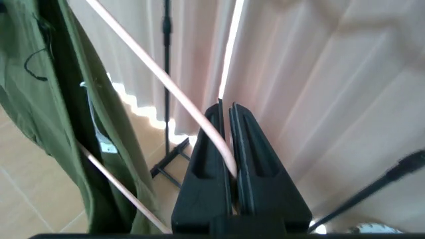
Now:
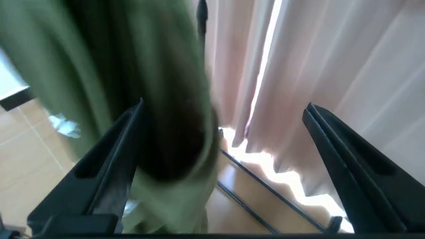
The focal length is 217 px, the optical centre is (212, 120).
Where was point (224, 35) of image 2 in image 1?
[188, 49]
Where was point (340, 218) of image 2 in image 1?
hidden
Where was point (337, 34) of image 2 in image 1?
[285, 54]
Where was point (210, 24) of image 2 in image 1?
[174, 37]
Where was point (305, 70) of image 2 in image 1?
[260, 84]
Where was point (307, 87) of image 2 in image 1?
[263, 99]
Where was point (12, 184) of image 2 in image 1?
out of view
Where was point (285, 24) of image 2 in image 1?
[242, 43]
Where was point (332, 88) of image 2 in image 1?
[283, 100]
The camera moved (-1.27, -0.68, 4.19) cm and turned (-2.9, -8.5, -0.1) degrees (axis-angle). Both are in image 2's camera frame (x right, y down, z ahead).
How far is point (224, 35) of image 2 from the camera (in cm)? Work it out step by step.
Match in image 1: (188, 49)
Lens distortion: small
Corrected for the turn = (188, 49) rotated by (2.9, 8.5, 0.1) degrees = (220, 37)
Shift in x = 220 - 224 = -4 px, too small to triangulate
Depth by eye ≈ 83.9 cm
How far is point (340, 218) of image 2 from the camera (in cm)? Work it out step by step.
Match in image 1: hidden, so can't triangulate
Depth by eye ≈ 102.6 cm
